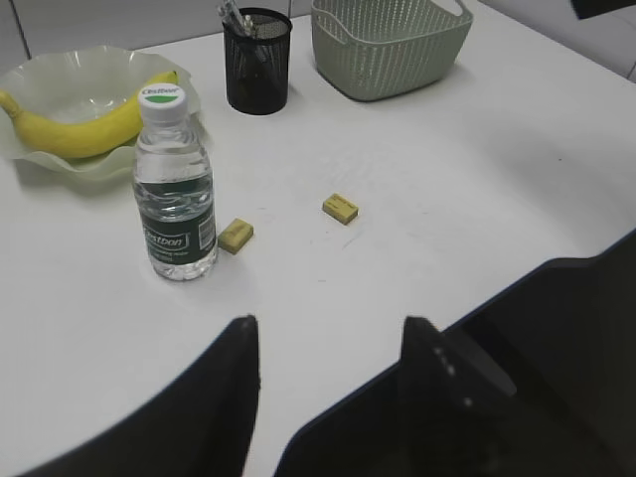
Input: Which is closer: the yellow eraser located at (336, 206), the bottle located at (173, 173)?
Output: The bottle.
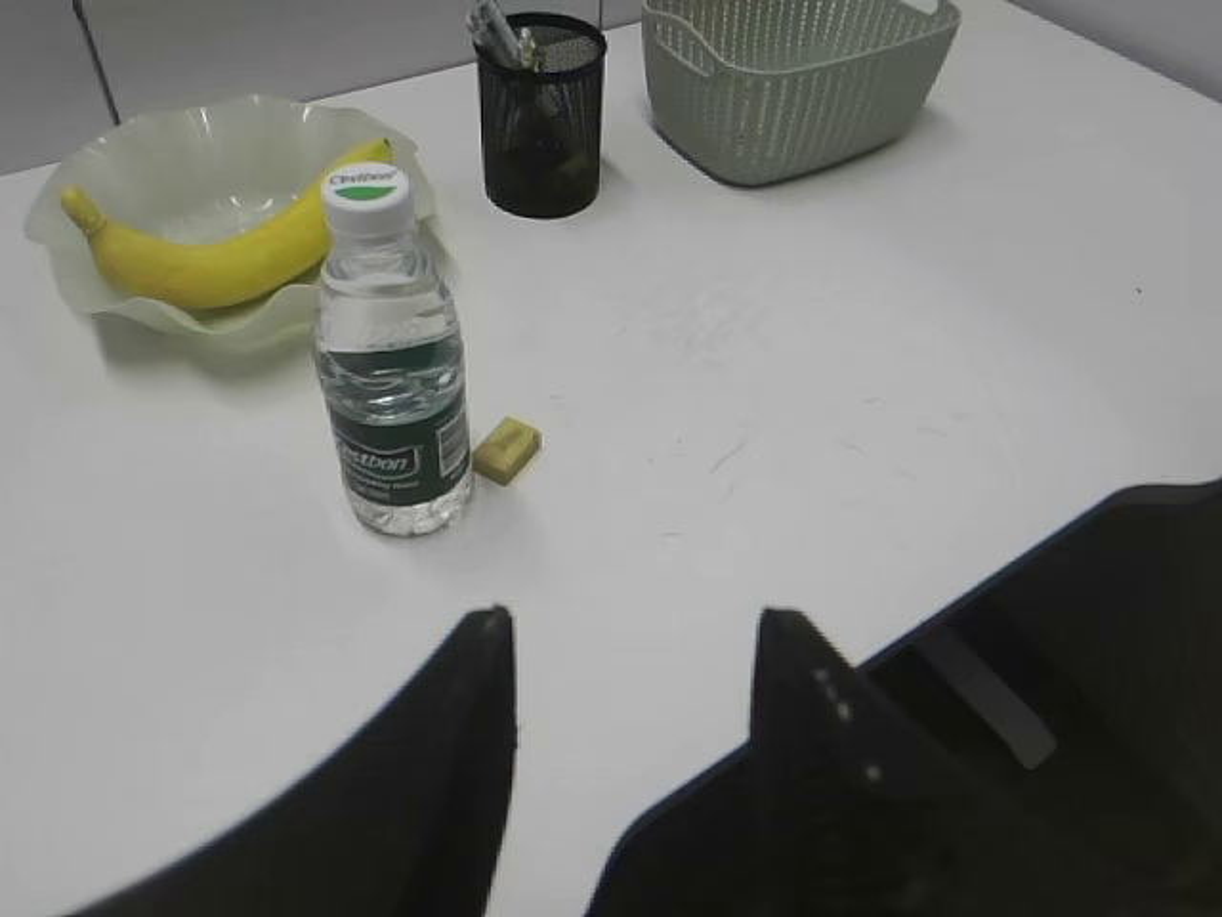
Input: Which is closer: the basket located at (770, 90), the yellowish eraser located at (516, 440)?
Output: The yellowish eraser.
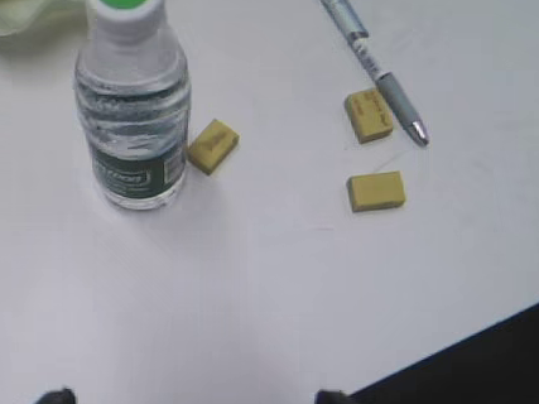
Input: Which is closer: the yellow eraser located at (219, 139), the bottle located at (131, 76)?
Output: The bottle.
